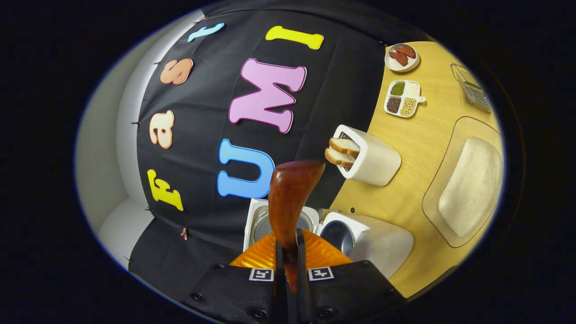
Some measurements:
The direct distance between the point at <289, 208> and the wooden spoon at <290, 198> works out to 0.01 metres.
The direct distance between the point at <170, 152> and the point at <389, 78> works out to 1.17 metres.
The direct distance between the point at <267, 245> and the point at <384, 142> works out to 0.50 metres.
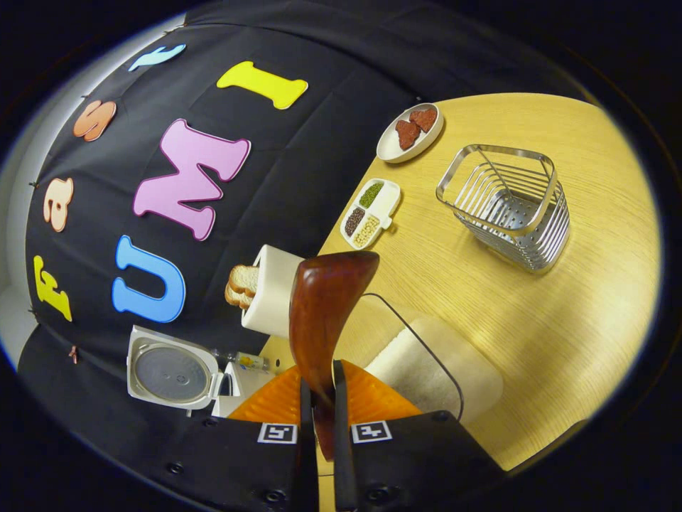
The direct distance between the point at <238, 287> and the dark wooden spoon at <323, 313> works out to 0.38 metres.
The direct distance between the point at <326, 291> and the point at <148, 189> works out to 0.75 metres.
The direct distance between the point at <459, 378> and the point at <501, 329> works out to 0.07 metres.
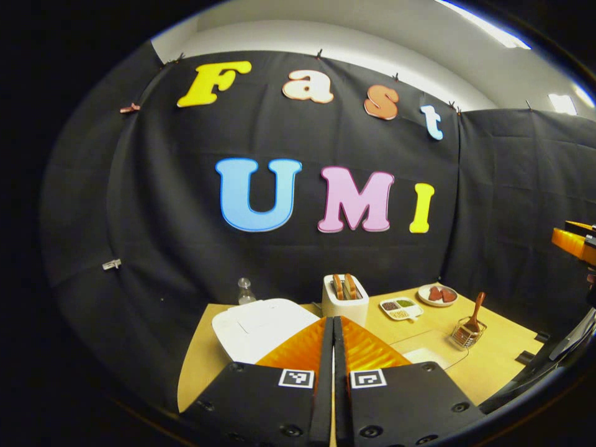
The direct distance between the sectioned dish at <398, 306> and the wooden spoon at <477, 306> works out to 0.33 metres.
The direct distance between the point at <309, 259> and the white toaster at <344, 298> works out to 0.28 metres.
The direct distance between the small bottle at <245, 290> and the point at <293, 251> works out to 0.27 metres.
